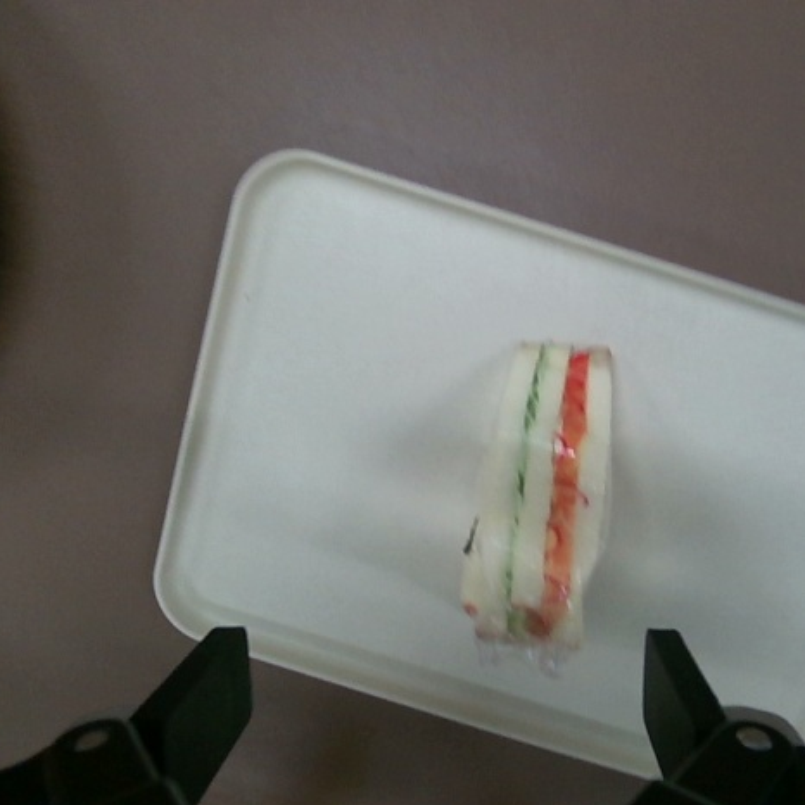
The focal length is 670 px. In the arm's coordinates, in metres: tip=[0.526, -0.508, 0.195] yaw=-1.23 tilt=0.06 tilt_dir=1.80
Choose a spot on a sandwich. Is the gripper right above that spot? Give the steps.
Sandwich: pixel (541, 501)
Where the gripper would land: (493, 482)
Error right in the picture ≈ 0.022 m
Error up in the picture ≈ -0.007 m
Picture right, in the arm's axes = (cos(yaw), sin(yaw)) = (cos(-1.23), sin(-1.23)) = (0.334, -0.942)
Picture up, in the arm's axes = (-sin(yaw), cos(yaw)) = (0.942, 0.334)
Move = error right * picture right + error up * picture up = 0.022 * (0.334, -0.942) + (-0.007) * (0.942, 0.334) = (0.001, -0.023) m
Goal = tip + move = (0.526, -0.508) + (0.001, -0.023) = (0.527, -0.531) m
Length of the move = sqrt(0.001^2 + (-0.023)^2) = 0.023 m
Lined up (within 0.02 m)? 0.023 >= 0.02, so no
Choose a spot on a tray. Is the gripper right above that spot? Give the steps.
Tray: pixel (325, 346)
Where the gripper would land: (493, 482)
Error right in the picture ≈ -0.088 m
Error up in the picture ≈ 0.064 m
Picture right, in the arm's axes = (cos(yaw), sin(yaw)) = (cos(-1.23), sin(-1.23)) = (0.334, -0.942)
Picture up, in the arm's axes = (-sin(yaw), cos(yaw)) = (0.942, 0.334)
Move = error right * picture right + error up * picture up = -0.088 * (0.334, -0.942) + 0.064 * (0.942, 0.334) = (0.031, 0.104) m
Goal = tip + move = (0.526, -0.508) + (0.031, 0.104) = (0.557, -0.404) m
Length of the move = sqrt(0.031^2 + 0.104^2) = 0.109 m
Lined up (within 0.02 m)? 0.109 >= 0.02, so no
